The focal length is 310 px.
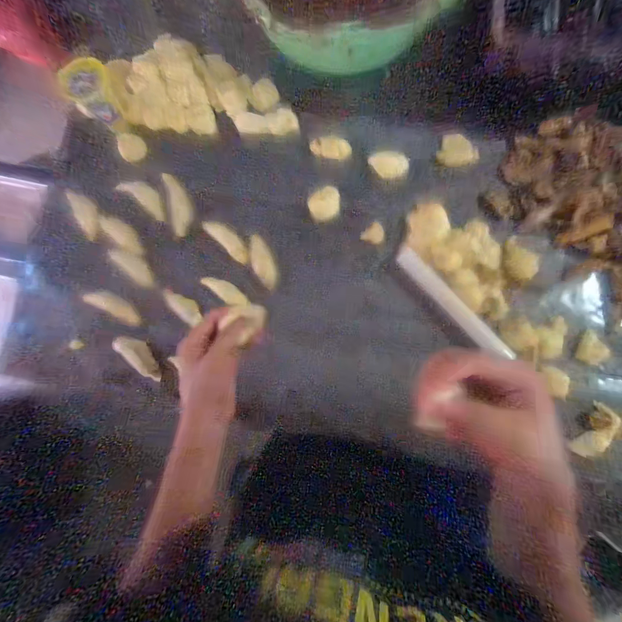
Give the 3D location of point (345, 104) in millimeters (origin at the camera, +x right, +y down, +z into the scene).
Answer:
(55, -328, 501)

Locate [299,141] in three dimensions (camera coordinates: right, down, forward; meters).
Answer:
(-0.019, -0.277, 0.517)

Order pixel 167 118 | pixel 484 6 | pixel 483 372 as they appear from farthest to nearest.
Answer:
pixel 167 118, pixel 484 6, pixel 483 372

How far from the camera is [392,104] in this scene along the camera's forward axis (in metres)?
0.491

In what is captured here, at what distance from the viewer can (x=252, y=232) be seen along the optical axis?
49.5 cm

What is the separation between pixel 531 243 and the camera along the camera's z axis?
448 millimetres

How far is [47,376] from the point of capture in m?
0.526

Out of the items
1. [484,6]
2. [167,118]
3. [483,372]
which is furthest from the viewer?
[167,118]

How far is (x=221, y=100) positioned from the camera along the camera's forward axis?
20.69 inches

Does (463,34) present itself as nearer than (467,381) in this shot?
No

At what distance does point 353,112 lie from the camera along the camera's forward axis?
1.653 ft

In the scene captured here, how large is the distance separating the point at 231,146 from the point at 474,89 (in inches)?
14.98

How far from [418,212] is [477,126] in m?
0.149

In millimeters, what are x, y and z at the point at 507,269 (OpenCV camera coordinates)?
(280, -59, 446)

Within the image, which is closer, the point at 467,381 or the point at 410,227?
the point at 467,381

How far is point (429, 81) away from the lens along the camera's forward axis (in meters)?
0.468

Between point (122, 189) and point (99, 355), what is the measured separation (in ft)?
0.974

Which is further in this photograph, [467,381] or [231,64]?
[231,64]

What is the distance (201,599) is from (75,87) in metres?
0.668

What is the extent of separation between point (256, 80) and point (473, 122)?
0.350 m

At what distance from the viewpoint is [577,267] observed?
17.44 inches

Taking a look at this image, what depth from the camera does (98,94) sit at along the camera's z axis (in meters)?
0.484

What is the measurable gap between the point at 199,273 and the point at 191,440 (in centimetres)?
26.1
